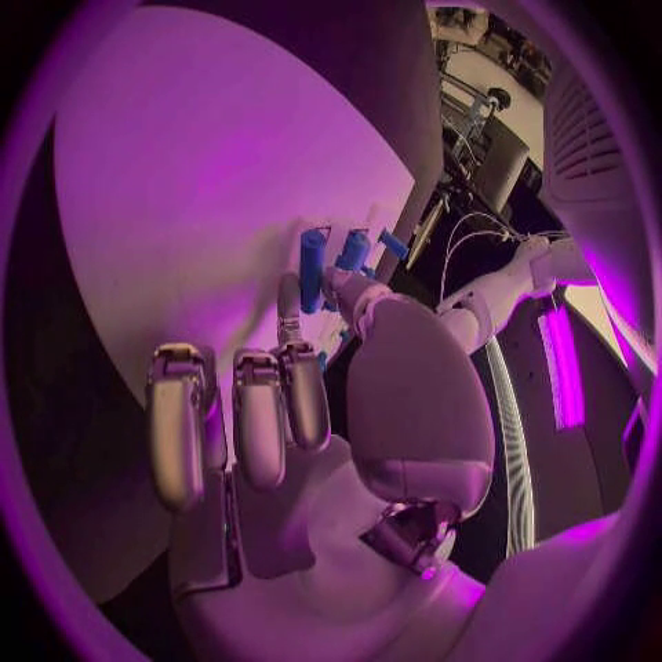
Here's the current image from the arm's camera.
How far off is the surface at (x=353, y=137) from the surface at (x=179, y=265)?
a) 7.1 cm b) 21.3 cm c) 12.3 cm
c)
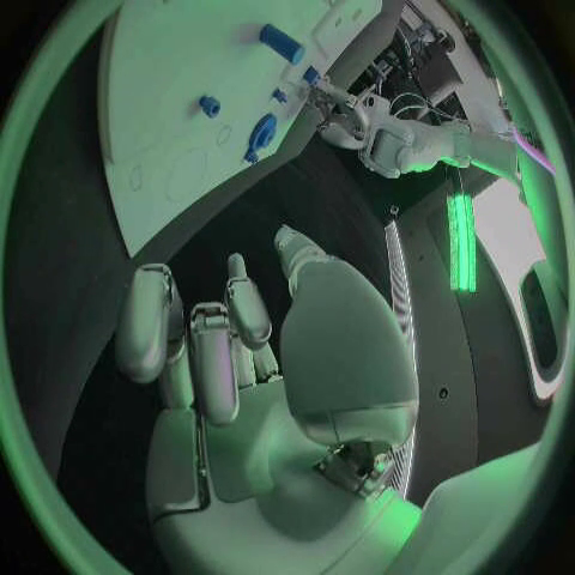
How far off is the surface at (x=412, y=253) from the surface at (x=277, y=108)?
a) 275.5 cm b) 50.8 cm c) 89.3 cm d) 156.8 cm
a)
